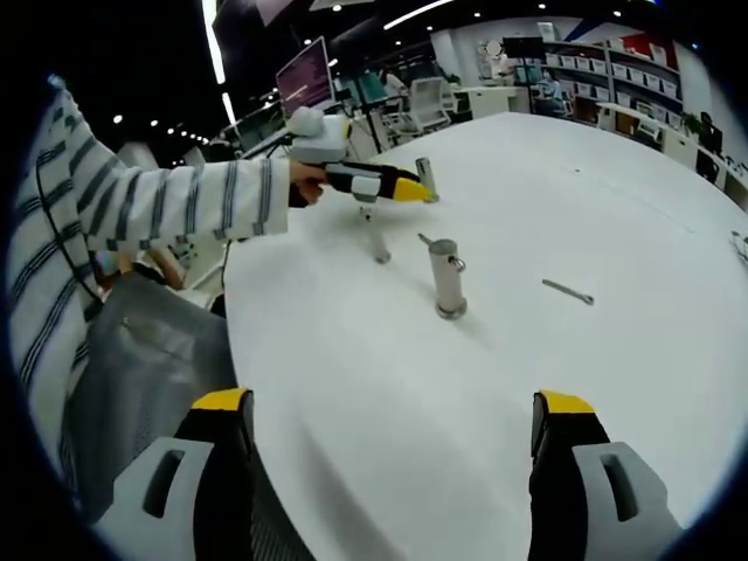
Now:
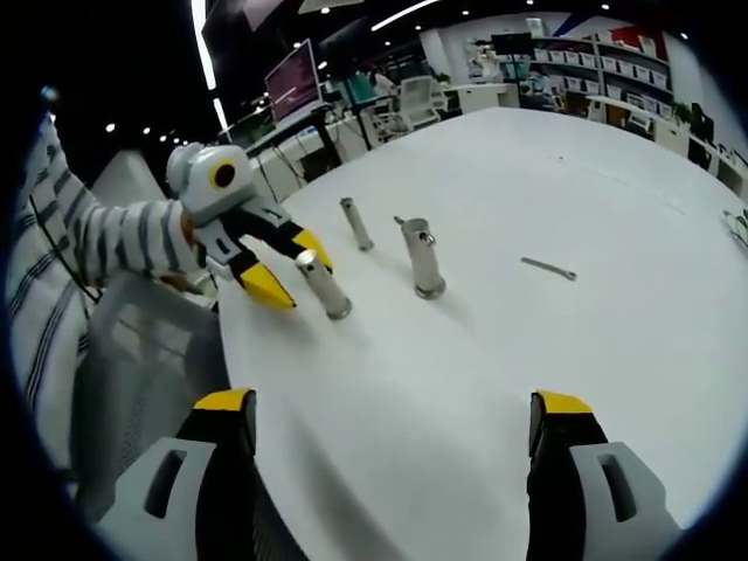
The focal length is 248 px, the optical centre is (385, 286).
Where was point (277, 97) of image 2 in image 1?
[288, 94]
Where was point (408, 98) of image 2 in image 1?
[418, 99]
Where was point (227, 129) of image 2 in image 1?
[235, 123]
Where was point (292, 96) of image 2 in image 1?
[304, 94]
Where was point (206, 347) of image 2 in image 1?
[213, 351]
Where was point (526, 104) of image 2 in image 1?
[537, 109]
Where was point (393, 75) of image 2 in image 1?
[403, 75]
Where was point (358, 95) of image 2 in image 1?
[368, 94]
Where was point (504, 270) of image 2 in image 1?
[523, 291]
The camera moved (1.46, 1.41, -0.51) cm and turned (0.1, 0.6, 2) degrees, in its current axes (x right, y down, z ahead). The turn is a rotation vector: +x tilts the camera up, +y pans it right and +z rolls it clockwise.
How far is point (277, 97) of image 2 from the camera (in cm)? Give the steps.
Same point in image 1: (288, 94)
Lens distortion: too large to triangulate
Depth ~ 64.6 cm
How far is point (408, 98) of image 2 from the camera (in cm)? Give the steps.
Same point in image 1: (418, 99)
Lens distortion: too large to triangulate
Depth ~ 184.4 cm
